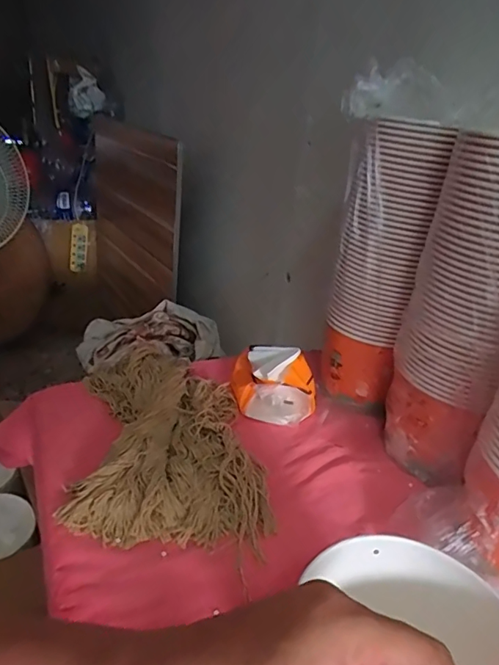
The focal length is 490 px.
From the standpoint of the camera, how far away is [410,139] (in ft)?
2.018

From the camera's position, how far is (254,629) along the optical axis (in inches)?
8.53

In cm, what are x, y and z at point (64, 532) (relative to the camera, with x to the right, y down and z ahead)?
(-19.8, 21.4, 52.8)

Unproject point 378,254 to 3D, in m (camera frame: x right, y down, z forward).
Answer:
(0.177, -0.107, 0.678)

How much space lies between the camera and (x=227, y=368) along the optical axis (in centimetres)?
87.2

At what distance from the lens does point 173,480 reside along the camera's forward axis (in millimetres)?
566

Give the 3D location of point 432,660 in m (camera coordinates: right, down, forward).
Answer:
(0.076, 0.136, 0.204)

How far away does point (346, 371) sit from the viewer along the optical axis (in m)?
0.775

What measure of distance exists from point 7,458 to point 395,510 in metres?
0.576

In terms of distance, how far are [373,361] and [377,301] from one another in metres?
0.102

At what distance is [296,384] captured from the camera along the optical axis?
2.423 ft

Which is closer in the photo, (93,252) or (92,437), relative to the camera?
(92,437)

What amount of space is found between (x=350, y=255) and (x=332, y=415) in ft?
0.805

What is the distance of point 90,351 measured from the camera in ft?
4.651

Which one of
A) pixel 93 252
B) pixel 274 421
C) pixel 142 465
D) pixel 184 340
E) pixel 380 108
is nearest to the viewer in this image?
pixel 142 465

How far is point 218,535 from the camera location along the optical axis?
21.17 inches

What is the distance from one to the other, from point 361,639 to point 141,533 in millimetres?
372

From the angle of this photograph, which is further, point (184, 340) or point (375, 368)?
point (184, 340)

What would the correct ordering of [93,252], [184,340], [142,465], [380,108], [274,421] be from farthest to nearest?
[93,252]
[184,340]
[274,421]
[380,108]
[142,465]

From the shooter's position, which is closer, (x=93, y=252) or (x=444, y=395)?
(x=444, y=395)

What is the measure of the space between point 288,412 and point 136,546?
301 mm

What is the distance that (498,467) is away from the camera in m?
0.479

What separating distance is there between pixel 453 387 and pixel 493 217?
0.650ft
